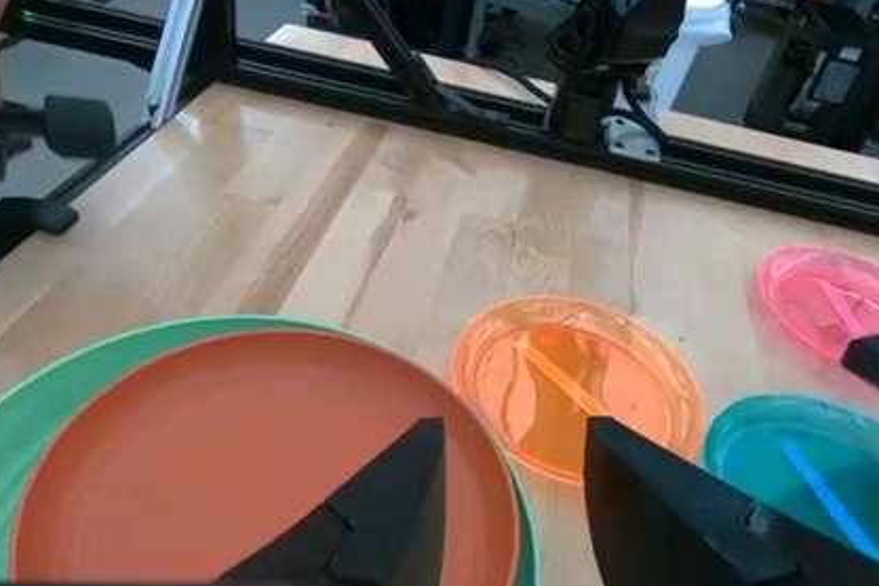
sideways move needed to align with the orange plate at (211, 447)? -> Close to 0.118 m to the left.
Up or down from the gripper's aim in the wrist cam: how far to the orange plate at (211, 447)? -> Roughly 0.106 m down.
